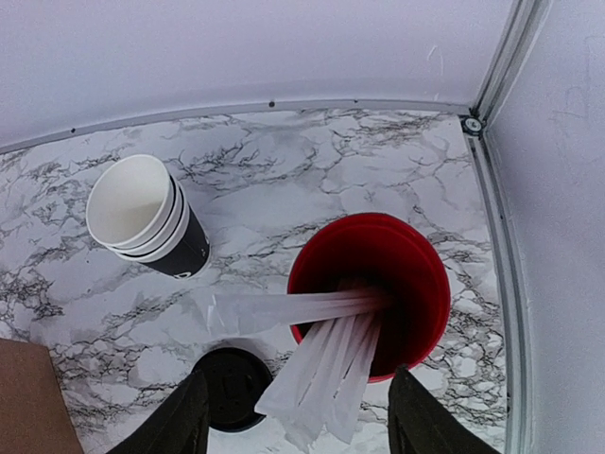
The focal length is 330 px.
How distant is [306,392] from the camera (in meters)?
0.13

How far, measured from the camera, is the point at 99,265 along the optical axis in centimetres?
38.7

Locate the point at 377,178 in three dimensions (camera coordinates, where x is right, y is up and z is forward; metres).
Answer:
(0.104, 0.058, 0.400)

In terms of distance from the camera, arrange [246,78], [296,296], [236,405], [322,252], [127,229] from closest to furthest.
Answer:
[296,296], [322,252], [236,405], [127,229], [246,78]

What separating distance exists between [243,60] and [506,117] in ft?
1.30

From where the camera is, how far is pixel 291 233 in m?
0.38

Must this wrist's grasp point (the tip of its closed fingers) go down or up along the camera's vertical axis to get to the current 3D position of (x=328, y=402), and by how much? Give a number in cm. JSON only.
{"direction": "down", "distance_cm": 2.9}

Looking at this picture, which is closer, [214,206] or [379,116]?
[214,206]

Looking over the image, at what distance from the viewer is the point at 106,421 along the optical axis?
0.30 meters

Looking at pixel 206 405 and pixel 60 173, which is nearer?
pixel 206 405

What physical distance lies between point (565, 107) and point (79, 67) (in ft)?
2.21

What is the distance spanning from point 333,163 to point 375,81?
0.15 metres

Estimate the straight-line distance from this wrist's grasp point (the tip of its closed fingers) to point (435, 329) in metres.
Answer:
0.13

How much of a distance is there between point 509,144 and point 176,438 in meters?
0.51

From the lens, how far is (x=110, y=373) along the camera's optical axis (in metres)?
0.32

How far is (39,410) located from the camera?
0.26 metres

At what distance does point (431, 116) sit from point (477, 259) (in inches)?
8.73

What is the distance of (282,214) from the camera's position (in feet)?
1.28

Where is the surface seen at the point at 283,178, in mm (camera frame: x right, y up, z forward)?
(-15, 59, 413)

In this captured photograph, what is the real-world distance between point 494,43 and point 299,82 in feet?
0.96

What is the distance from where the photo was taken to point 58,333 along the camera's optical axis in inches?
13.75

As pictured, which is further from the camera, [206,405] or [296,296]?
[296,296]

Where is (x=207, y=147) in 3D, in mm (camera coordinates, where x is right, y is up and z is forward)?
(-125, 111, 449)

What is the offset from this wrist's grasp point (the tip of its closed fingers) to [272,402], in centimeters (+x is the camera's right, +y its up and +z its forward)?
(-1.0, -2.1, 2.6)

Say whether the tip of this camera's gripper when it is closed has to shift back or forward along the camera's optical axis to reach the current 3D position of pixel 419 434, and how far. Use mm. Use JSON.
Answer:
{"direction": "back", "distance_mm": 26}

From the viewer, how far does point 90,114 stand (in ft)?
1.65

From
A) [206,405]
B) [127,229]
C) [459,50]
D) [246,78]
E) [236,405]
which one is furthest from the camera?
[246,78]
